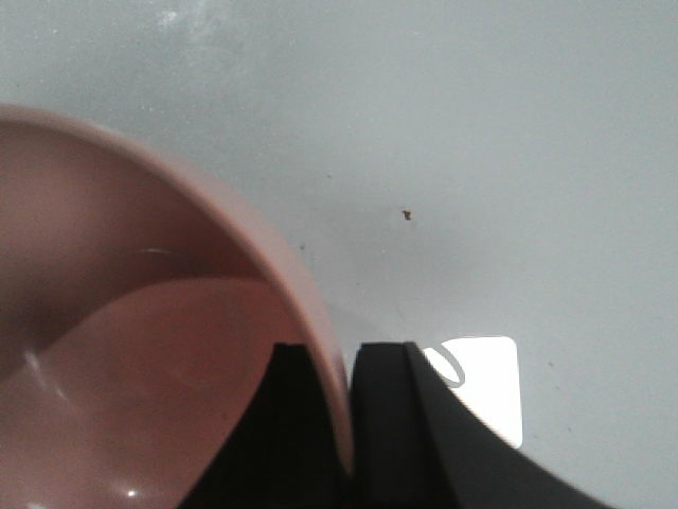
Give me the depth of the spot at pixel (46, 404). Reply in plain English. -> 156 millimeters from the camera.
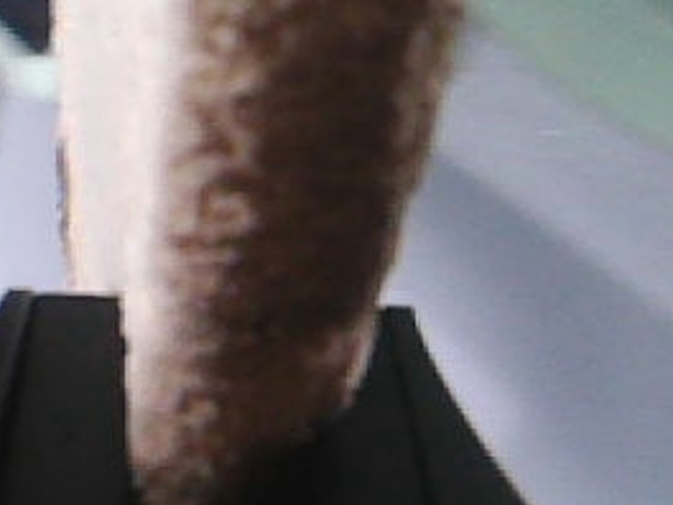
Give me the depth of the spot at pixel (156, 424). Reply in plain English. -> 88 millimeters from the camera.
